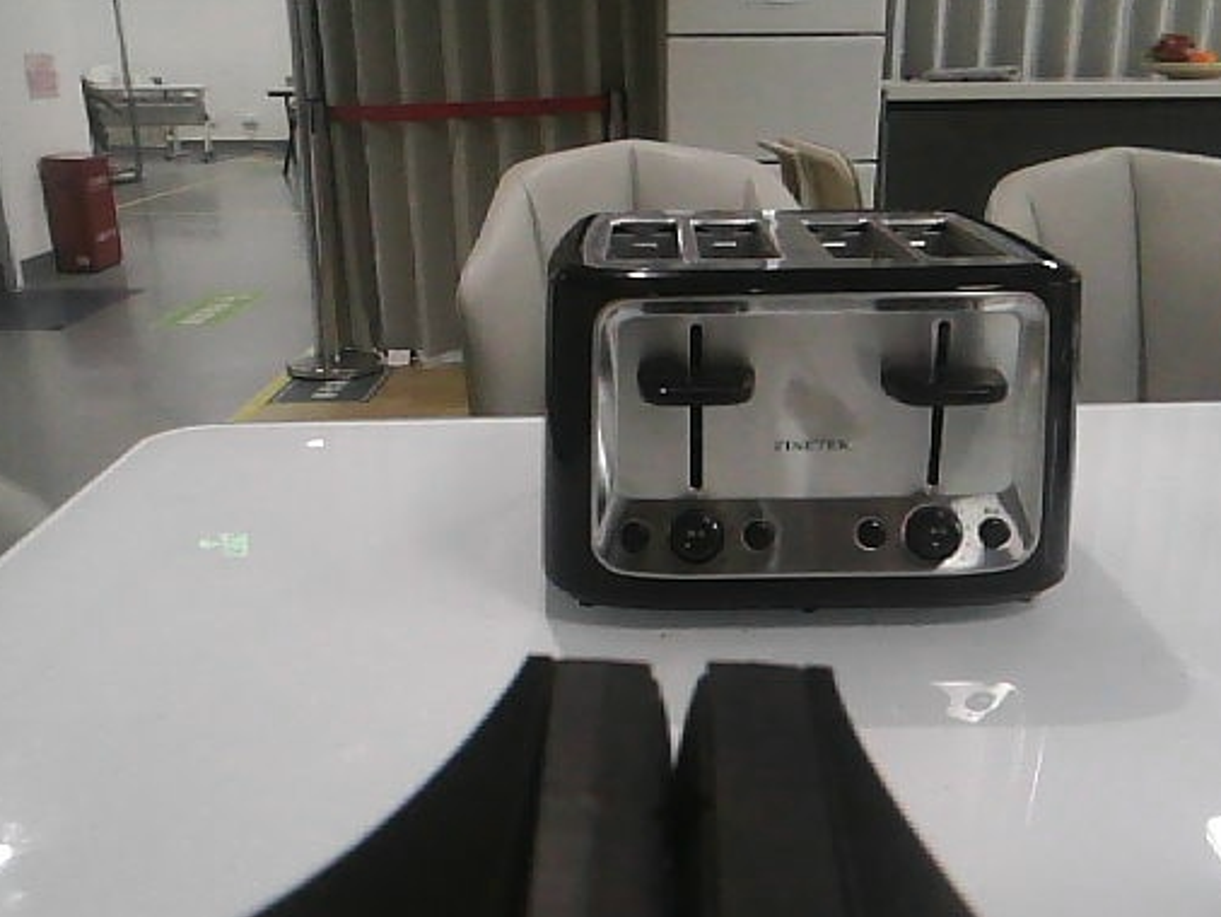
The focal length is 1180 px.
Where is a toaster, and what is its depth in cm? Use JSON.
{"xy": [809, 409], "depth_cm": 56.4}
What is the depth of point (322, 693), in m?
0.531
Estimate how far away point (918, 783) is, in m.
0.460
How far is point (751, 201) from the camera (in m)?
1.630
